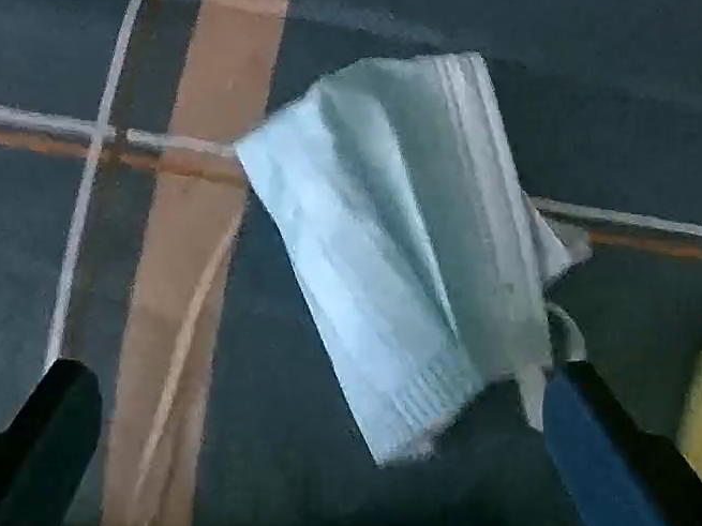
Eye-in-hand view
Input: Give your best guess for how wide the face mask is.
Output: 6.0 centimeters
Input: Estimate how far from the lens the face mask is.
Output: 14.6 centimeters
